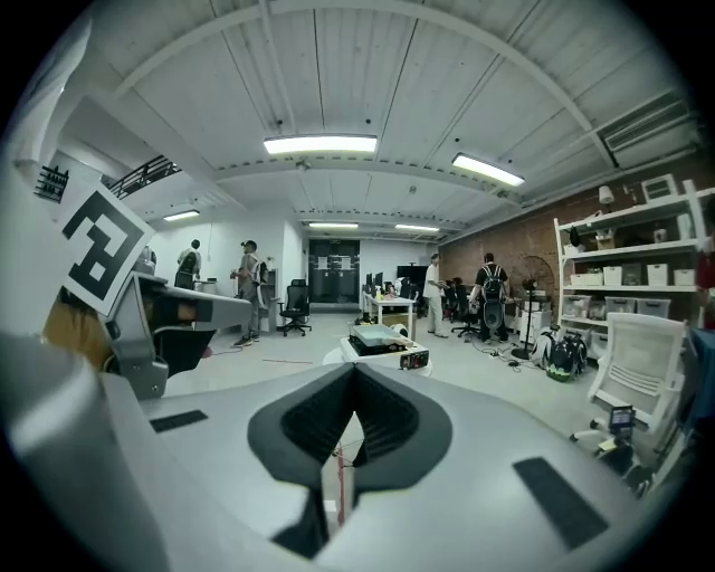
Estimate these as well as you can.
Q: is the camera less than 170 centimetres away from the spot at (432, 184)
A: Nope
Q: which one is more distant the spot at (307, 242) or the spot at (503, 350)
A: The spot at (307, 242)
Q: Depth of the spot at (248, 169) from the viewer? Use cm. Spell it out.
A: One hundred ninety-seven centimetres
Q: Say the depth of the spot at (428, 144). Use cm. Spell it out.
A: One hundred seventy-two centimetres
